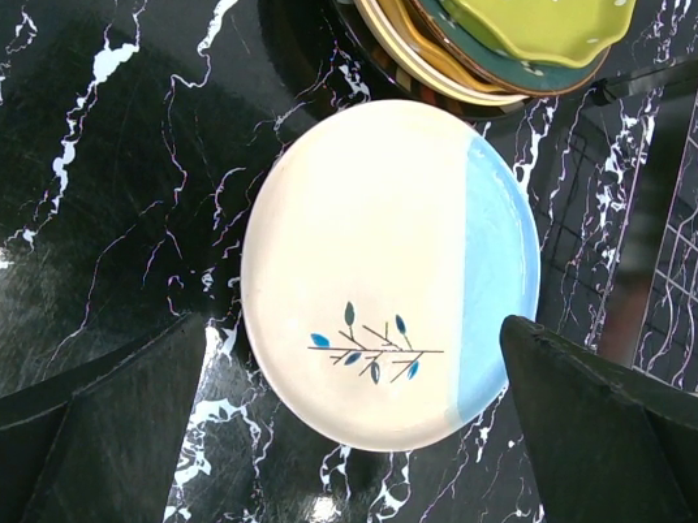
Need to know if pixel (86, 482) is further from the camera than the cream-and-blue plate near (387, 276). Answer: No
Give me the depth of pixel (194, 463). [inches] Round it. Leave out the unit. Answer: 11
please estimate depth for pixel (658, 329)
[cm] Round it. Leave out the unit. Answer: 49
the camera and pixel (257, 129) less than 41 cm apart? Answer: Yes
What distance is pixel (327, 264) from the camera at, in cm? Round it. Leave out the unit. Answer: 28
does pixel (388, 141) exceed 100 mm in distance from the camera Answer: Yes
